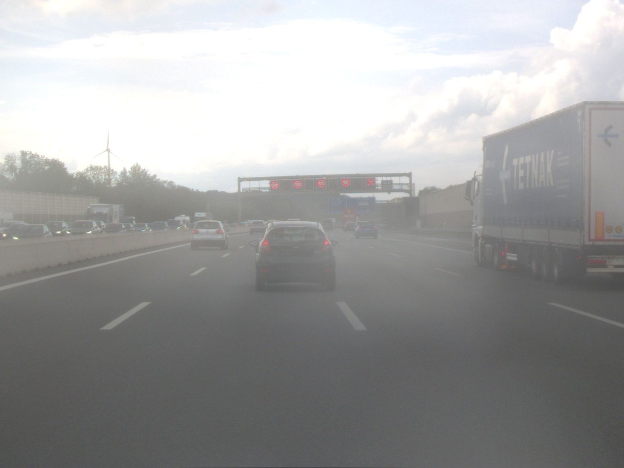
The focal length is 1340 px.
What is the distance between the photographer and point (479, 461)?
8.45m

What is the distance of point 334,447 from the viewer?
8929 millimetres

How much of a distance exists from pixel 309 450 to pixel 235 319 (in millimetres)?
11507

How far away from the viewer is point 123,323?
62.6 ft

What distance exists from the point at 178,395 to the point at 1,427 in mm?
1984

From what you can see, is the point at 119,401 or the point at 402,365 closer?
the point at 119,401

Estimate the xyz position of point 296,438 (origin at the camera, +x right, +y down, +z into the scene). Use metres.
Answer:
(-0.11, 1.41, 9.28)

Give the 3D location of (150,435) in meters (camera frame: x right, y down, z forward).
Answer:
(-1.13, 1.40, 9.32)

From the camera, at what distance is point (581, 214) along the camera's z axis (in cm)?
2948

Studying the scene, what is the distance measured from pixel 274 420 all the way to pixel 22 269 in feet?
86.7

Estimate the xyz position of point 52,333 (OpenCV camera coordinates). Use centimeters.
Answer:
(-342, 131, 1756)

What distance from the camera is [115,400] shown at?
36.8ft

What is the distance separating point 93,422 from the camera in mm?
9937

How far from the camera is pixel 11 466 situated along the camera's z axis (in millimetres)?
8274

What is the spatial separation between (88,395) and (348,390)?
2.28 metres

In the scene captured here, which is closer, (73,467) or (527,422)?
(73,467)

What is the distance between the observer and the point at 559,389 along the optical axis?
1204 cm

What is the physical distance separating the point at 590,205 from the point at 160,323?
1263cm

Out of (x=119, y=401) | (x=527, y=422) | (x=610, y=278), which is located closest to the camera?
(x=527, y=422)

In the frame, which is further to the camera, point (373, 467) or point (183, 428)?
point (183, 428)

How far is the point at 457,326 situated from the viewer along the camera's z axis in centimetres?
1895

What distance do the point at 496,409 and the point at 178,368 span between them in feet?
12.7

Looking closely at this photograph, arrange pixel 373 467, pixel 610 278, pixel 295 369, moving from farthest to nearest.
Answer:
1. pixel 610 278
2. pixel 295 369
3. pixel 373 467
